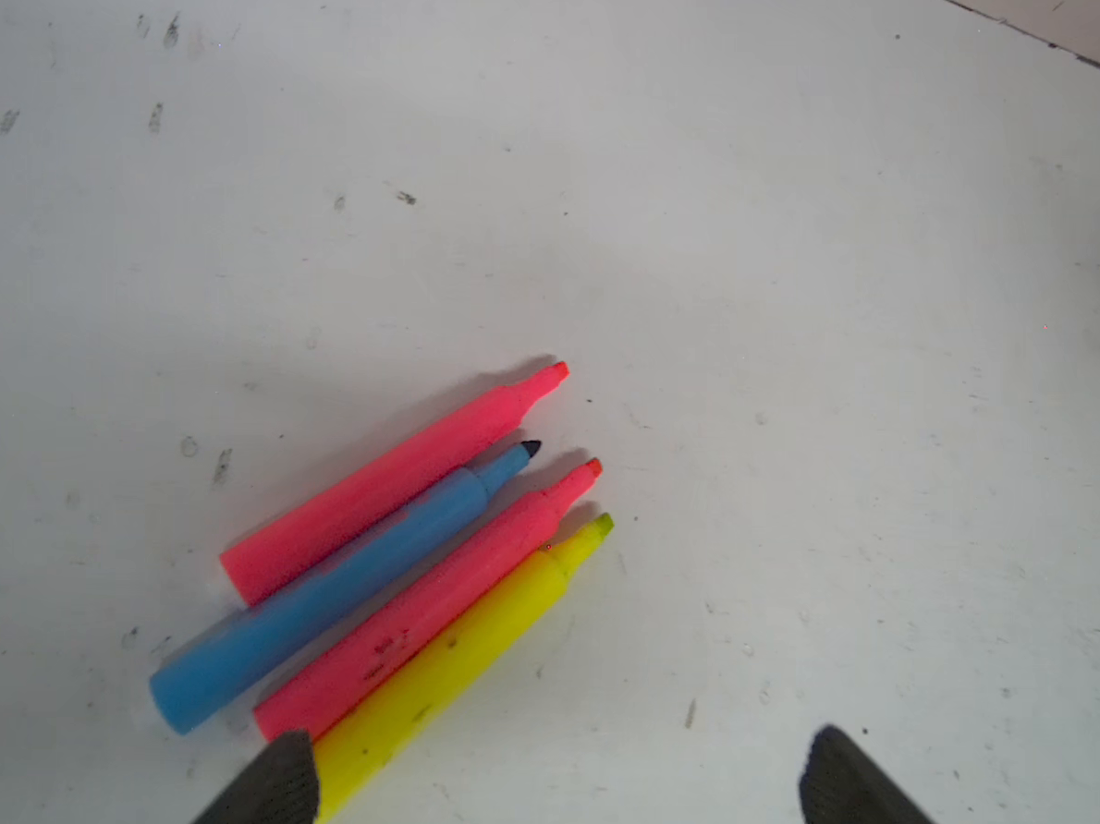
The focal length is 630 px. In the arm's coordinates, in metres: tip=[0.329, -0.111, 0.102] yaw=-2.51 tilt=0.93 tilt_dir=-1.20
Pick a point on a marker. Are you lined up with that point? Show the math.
Marker: at (211, 673)
Where the gripper would land if lowered vertically: (441, 734)
Offset right in the picture ≈ -0.059 m
Offset up in the picture ≈ 0.015 m
Picture right, in the arm's axes = (cos(yaw), sin(yaw)) = (cos(-2.51), sin(-2.51)) = (-0.807, -0.590)
Picture up, in the arm's axes = (-sin(yaw), cos(yaw)) = (0.590, -0.807)
Move = offset right · picture right + offset up · picture up = -0.059 · (-0.807, -0.590) + 0.015 · (0.590, -0.807) = (0.056, 0.023) m
Target = tip + move = (0.329, -0.111) + (0.056, 0.023) = (0.385, -0.088) m
Distance to move = √(0.056² + 0.023²) = 0.061 m
Lined up (within 0.02 m)? 0.061 ≥ 0.02, so no
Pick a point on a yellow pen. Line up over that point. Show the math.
Yellow pen: at (451, 661)
Where the gripper would land if lowered vertically: (441, 734)
Offset right in the picture ≈ -0.001 m
Offset up in the picture ≈ 0.018 m
Picture right, in the arm's axes = (cos(yaw), sin(yaw)) = (cos(-2.51), sin(-2.51)) = (-0.807, -0.590)
Picture up, in the arm's axes = (-sin(yaw), cos(yaw)) = (0.590, -0.807)
Move = offset right · picture right + offset up · picture up = -0.001 · (-0.807, -0.590) + 0.018 · (0.590, -0.807) = (0.011, -0.014) m
Target = tip + move = (0.329, -0.111) + (0.011, -0.014) = (0.340, -0.125) m
Distance to move = √(0.011² + (-0.014)²) = 0.018 m
Already lined up (within 0.02 m)? 0.018 < 0.02, so yes
